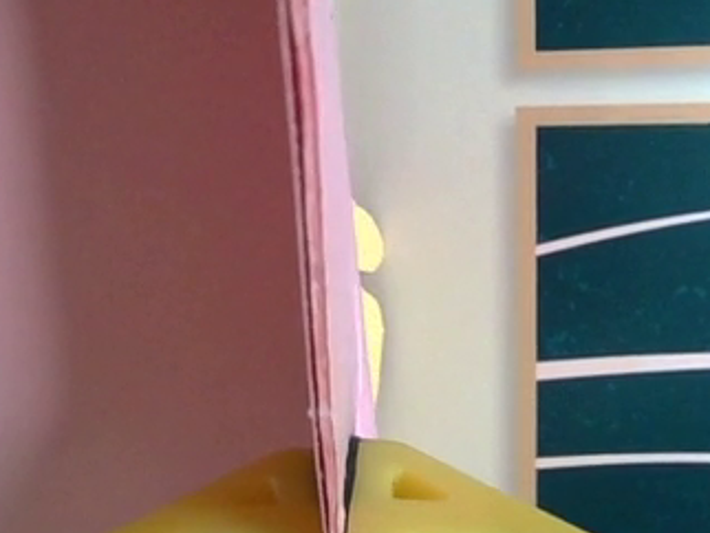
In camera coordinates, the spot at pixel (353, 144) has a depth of 52.5 cm.
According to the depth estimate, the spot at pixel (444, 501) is 7.9 cm from the camera.
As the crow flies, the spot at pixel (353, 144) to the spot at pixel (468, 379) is 15.7 cm.
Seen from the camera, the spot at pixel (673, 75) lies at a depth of 48.6 cm.
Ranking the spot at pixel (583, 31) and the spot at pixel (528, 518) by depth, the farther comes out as the spot at pixel (583, 31).
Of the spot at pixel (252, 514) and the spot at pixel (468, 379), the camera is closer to the spot at pixel (252, 514).
